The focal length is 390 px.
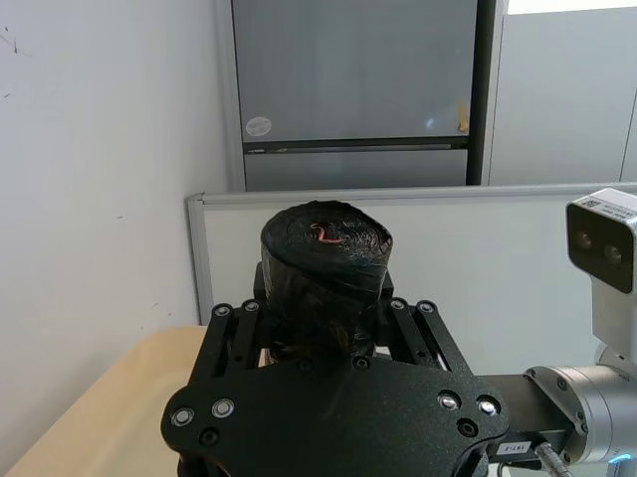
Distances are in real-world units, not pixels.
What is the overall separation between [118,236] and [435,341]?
544 millimetres

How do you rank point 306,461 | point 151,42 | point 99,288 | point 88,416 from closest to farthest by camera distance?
point 306,461 < point 88,416 < point 99,288 < point 151,42

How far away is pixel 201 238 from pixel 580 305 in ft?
2.684

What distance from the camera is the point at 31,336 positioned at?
41.5cm

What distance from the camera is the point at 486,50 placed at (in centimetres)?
94.7

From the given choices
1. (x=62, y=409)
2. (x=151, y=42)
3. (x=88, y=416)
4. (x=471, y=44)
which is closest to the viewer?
(x=88, y=416)

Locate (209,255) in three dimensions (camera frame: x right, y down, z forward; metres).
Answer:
(-0.229, 0.027, 0.821)

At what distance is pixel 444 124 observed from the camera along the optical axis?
3.317 feet

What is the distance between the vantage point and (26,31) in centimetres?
40.9

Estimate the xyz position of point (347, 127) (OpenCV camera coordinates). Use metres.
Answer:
(0.075, -0.301, 1.022)

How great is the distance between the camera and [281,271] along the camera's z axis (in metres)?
0.129

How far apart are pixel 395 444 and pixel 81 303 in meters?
0.510

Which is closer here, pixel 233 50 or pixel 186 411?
pixel 186 411

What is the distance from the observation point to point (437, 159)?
1.037m

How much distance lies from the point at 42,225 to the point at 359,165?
2.521 feet

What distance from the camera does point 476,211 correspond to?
2.583 feet

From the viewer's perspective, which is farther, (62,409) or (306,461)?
(62,409)

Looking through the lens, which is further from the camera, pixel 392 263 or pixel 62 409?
pixel 392 263

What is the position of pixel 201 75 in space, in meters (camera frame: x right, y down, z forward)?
(-0.259, -0.370, 0.859)

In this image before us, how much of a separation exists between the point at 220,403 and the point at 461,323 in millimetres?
836

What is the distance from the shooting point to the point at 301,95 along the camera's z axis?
100.6cm

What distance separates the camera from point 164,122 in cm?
70.0

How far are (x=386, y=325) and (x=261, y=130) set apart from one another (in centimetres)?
95.9
